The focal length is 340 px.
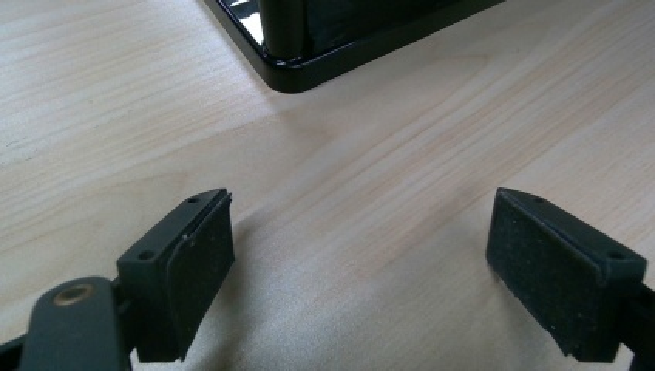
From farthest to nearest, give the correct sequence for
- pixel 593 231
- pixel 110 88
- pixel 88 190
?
pixel 110 88, pixel 88 190, pixel 593 231

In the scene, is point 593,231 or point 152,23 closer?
point 593,231

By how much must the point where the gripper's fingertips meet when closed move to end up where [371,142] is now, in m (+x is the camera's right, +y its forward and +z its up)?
(0.006, 0.010, 0.023)

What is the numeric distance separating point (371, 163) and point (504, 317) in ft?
0.205

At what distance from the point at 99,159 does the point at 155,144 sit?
2.0cm

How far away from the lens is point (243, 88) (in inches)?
5.39

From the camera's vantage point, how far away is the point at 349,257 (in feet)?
0.340

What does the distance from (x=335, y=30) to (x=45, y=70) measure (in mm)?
125

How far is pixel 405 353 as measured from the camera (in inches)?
3.56

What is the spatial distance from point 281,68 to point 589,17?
15.1 cm

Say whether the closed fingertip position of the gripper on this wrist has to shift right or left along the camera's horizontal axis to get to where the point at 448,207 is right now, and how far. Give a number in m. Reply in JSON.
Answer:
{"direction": "right", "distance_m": 0.031}

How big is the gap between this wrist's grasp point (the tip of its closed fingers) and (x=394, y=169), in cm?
2.0

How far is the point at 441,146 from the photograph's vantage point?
123mm

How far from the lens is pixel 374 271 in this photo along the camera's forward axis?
0.101 metres

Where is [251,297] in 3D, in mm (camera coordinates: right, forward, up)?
(-22, 98, -33)

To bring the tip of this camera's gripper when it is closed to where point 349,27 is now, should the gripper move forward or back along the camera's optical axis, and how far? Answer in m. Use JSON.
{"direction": "forward", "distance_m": 0.023}

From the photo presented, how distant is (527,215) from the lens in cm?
7.5

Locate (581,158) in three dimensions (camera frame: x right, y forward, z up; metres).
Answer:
(0.092, 0.121, 0.010)

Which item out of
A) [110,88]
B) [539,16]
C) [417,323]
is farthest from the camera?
[539,16]

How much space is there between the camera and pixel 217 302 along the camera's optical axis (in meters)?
0.097

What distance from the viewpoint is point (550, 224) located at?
70mm

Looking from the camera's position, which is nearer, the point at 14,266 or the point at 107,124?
the point at 14,266

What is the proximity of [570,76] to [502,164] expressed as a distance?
5.9cm

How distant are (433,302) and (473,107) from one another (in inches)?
3.09

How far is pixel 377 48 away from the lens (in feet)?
0.462

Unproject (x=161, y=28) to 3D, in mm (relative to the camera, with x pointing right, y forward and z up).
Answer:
(-78, 155, 73)
